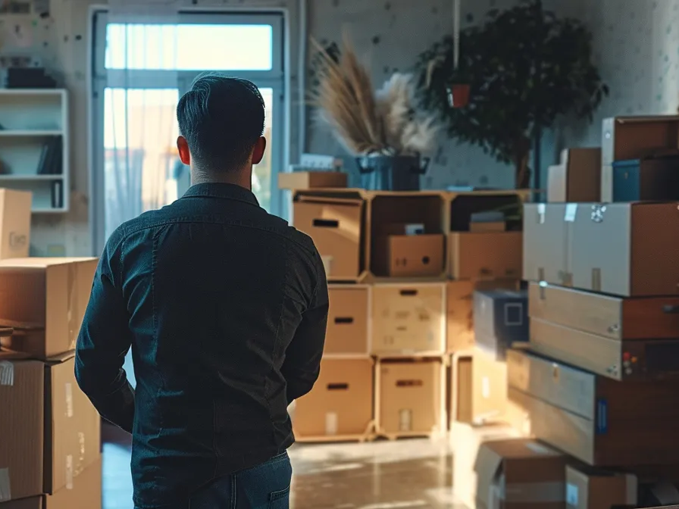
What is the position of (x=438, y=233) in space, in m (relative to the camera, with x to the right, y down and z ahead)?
(0.53, -0.11, 5.54)

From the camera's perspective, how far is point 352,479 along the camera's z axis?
438cm

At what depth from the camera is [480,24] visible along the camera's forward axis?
6.30m

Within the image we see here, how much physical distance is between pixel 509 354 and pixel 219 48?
3.06 m

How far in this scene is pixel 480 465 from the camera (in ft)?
12.7

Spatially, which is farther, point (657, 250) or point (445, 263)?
point (445, 263)

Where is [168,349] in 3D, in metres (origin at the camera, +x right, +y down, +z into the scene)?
(-0.25, 0.14, 1.45)

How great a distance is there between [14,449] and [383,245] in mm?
3174

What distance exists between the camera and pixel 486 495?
3817mm

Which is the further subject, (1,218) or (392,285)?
(392,285)

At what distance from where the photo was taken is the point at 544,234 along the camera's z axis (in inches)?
154

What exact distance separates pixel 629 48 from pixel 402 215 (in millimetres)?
1528

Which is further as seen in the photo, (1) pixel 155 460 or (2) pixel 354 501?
(2) pixel 354 501

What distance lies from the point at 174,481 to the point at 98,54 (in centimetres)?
500

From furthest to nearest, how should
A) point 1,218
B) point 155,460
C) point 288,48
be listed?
point 288,48
point 1,218
point 155,460

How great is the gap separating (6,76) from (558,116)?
3325mm

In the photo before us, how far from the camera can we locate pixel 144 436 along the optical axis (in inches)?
58.8

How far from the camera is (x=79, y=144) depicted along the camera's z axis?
6.00 meters

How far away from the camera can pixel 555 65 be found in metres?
5.69

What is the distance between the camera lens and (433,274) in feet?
17.9

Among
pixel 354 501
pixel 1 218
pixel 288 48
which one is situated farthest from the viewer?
pixel 288 48

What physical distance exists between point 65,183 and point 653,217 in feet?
11.8

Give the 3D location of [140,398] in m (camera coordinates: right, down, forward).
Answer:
(-0.31, 0.22, 1.51)
